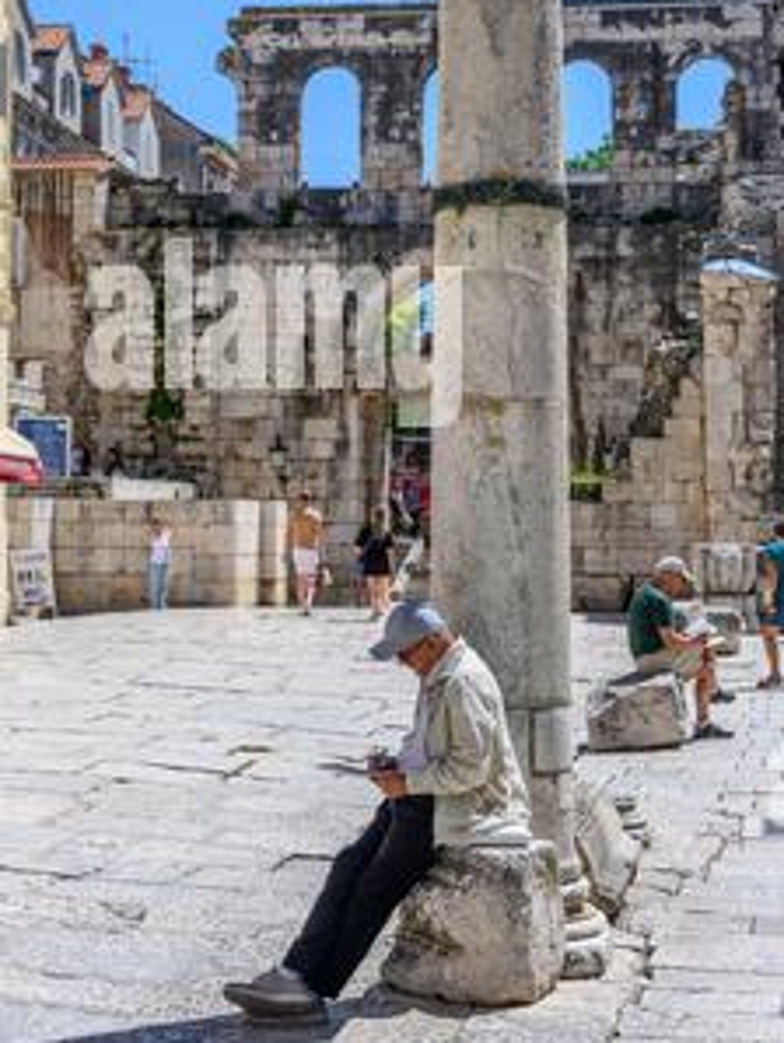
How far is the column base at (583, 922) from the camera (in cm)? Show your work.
Edges: (583, 876), (586, 980)
Actual span ≈ 36.9 cm
Span in the image = √((586 - 583)² + (980 - 876)²) = 104 px
Focal length ≈ 2000 px
Depth = focal length × actual span / span in the image = 2000 × 36.9 / 104 = 709.6 cm
